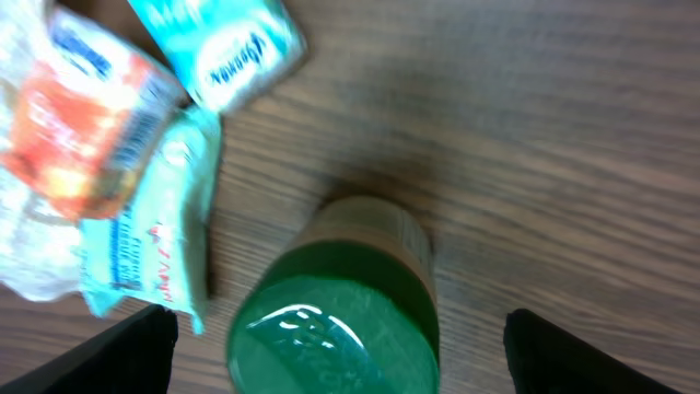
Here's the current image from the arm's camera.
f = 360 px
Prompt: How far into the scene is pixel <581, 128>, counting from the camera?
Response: About 15 cm.

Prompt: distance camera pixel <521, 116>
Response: It's about 15 cm away.

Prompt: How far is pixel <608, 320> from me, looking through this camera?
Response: It's 17 cm away.

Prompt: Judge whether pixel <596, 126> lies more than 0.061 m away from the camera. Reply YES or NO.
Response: YES

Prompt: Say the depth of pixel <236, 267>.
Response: About 20 cm from the camera.

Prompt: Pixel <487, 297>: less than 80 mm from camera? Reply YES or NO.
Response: NO

